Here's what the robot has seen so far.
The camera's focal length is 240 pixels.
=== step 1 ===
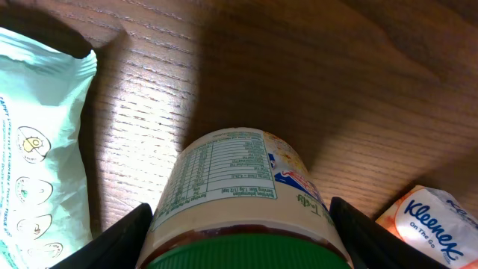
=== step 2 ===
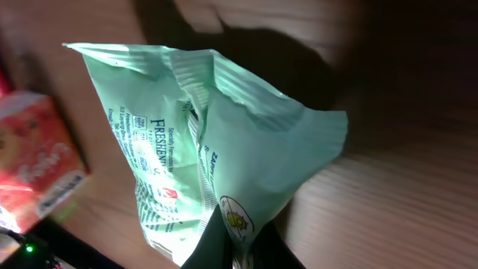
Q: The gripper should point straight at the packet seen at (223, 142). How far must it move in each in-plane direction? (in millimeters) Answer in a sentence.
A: Slide 3 mm left and 41 mm up.
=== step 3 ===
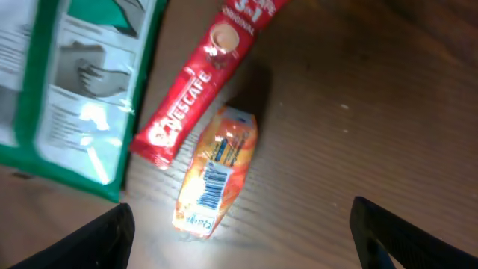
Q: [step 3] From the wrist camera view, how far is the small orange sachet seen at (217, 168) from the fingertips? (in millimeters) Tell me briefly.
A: 45 mm.
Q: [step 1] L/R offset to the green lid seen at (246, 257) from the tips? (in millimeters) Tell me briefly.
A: About 3 mm right, I think.
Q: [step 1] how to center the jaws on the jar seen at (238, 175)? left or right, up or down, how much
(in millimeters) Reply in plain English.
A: 1 mm right and 27 mm up to line up with the jar seen at (238, 175).
